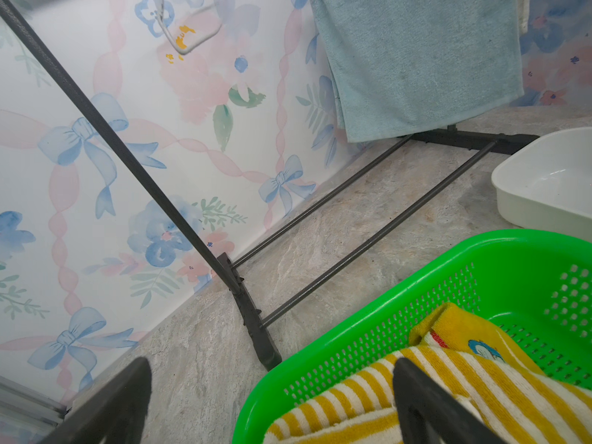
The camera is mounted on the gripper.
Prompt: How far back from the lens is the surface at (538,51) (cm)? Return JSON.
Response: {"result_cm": 58.4}

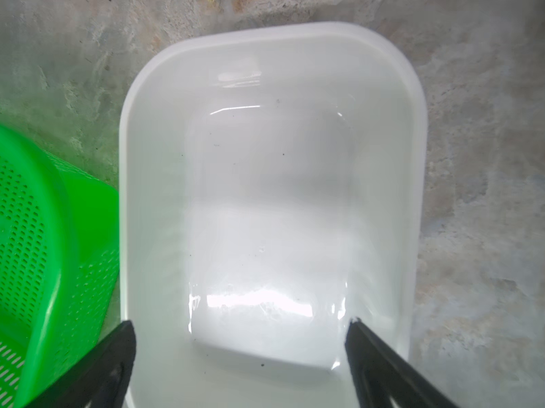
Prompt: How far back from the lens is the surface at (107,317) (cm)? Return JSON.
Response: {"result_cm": 21.1}

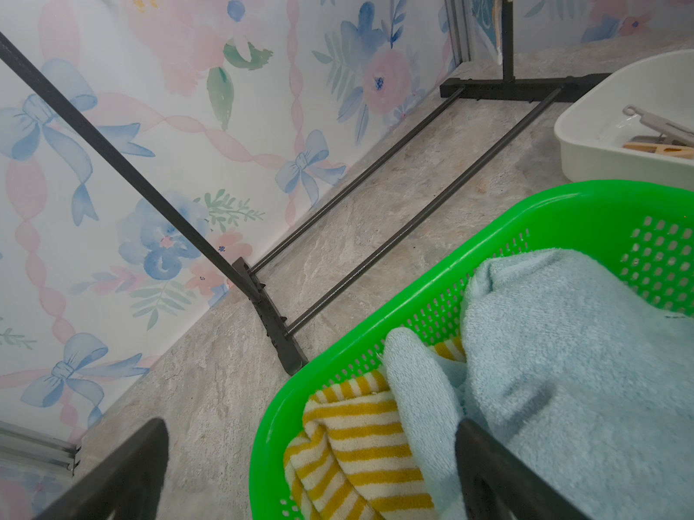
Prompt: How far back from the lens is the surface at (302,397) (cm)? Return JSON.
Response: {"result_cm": 25.3}

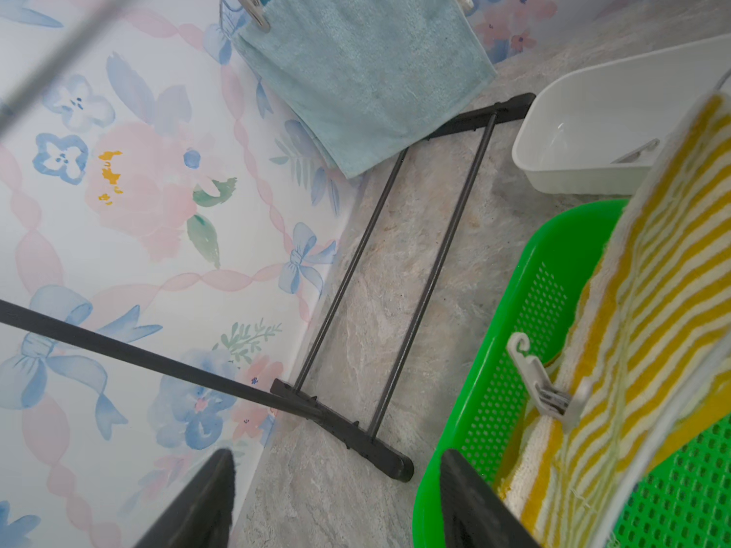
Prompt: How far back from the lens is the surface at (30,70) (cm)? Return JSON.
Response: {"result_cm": 37.9}

